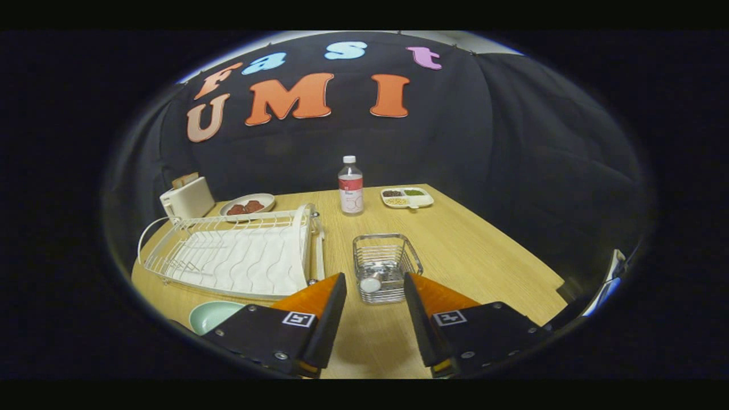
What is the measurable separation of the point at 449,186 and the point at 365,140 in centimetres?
47.4

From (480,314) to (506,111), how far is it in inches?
37.96

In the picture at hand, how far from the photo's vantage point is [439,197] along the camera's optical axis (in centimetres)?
68.5

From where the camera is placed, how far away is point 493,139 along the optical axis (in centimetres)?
70.3

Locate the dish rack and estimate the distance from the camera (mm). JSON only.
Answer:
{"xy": [233, 253], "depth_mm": 324}

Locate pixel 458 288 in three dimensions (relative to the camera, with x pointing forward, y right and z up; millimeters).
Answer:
(257, 146, -144)

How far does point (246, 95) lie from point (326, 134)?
1.409ft

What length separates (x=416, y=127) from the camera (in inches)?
27.83

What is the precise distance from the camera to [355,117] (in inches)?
25.40

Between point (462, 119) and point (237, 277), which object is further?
point (462, 119)

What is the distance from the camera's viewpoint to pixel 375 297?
0.234 m

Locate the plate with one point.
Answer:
(212,315)

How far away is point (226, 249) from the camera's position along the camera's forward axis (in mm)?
331

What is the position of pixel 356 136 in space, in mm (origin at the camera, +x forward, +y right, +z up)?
(686, -53, 348)

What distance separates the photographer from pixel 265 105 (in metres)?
0.538

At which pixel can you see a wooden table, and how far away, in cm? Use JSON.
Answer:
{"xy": [456, 239], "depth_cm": 40.5}

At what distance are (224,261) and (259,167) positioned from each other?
0.520 m

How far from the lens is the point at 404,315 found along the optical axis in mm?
221

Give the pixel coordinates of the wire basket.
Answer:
[387, 265]

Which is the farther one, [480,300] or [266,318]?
[480,300]

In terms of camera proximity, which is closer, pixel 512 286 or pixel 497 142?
pixel 512 286

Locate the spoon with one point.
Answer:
(371, 283)
